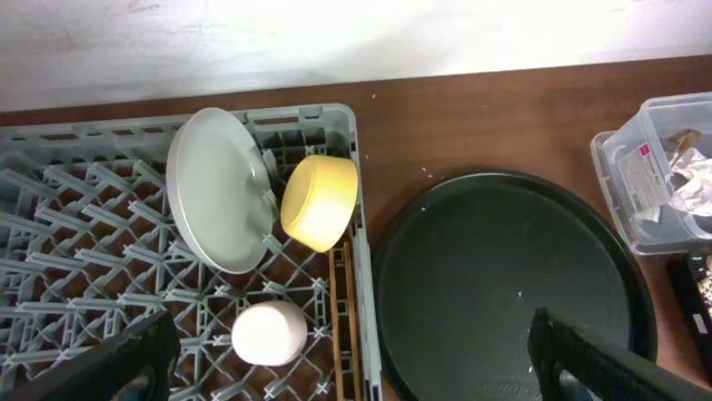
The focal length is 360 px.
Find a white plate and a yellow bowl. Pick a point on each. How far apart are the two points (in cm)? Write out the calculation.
White plate: pixel (211, 191), depth: about 40.6 cm
Yellow bowl: pixel (320, 201), depth: about 39.1 cm
Gap in the image plane: about 12.5 cm
Depth gap = 40.6 - 39.1 = 1.5 cm
Total distance = sqrt(gap in the image plane^2 + depth gap^2) = sqrt(12.5^2 + 1.5^2) = 12.6 cm
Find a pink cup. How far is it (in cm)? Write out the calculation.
Pixel: (269, 333)
Edge pixels: (269, 301), (269, 365)
Span in pixels = 365 - 301 = 64 px
Physical span: about 6.2 cm
Depth = focal length * physical span / span in pixels = 360 * 6.2 / 64 = 34.9 cm
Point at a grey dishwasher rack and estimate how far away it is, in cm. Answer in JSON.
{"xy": [67, 191], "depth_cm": 51.5}
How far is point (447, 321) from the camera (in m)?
0.466
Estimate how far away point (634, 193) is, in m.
0.483
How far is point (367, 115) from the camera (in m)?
0.571
